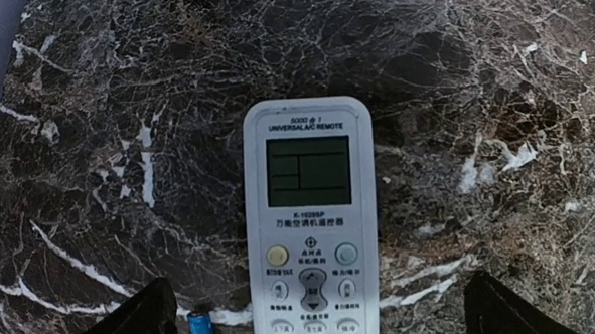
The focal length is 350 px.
If the image's left-right axis were reversed, which side of the white remote control would the blue battery seen at (199, 323) be on: left or right? -> Right.
Reading the picture like a line of English text, which of the white remote control or the blue battery seen at (199, 323) would you reach first? -> The blue battery.
